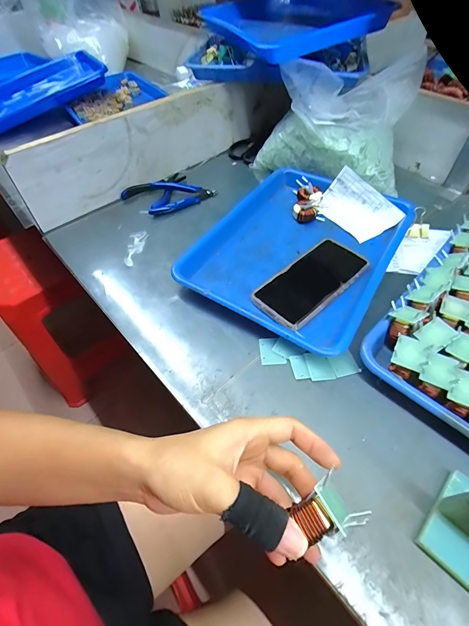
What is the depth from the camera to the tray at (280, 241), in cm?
46.4
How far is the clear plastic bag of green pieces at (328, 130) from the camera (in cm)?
54.3
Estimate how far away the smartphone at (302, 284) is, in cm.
42.7
